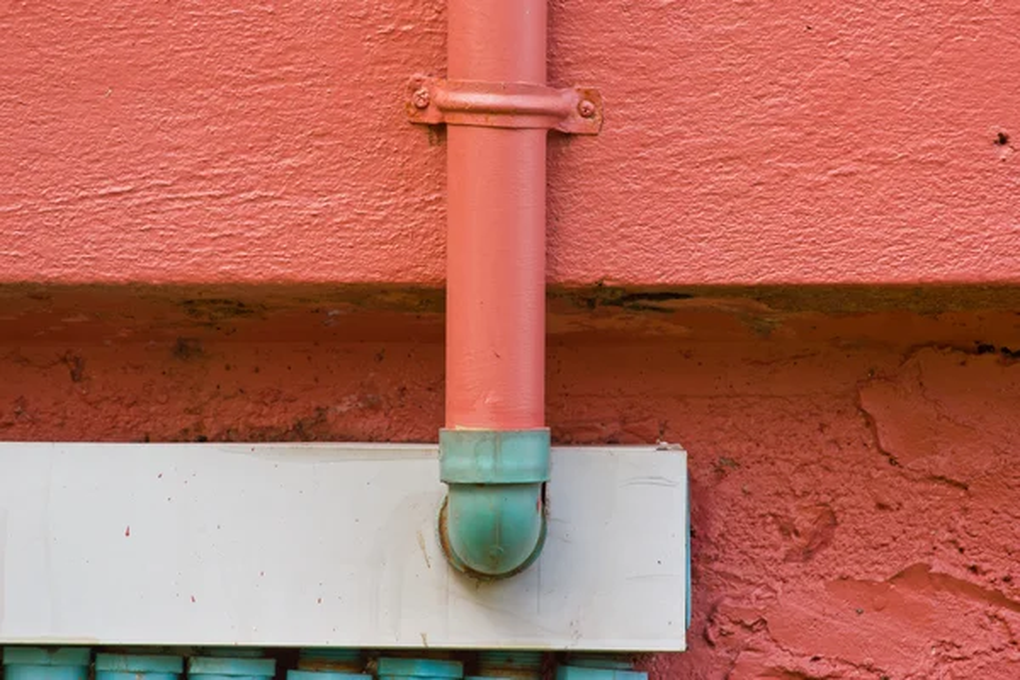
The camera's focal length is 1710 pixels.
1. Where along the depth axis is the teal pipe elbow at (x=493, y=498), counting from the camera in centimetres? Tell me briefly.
Approximately 110.1 centimetres.
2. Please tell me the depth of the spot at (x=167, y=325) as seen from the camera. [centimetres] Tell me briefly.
Roughly 124.2 centimetres from the viewpoint.
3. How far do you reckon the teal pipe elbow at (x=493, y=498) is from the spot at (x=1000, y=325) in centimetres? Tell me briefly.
Estimated: 40.0 centimetres.
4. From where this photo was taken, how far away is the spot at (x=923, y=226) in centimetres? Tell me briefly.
114.5 centimetres from the camera.
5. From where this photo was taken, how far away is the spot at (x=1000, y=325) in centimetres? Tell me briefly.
About 122.6 centimetres.
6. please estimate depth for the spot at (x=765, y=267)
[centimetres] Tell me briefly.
I'd estimate 115.0 centimetres.
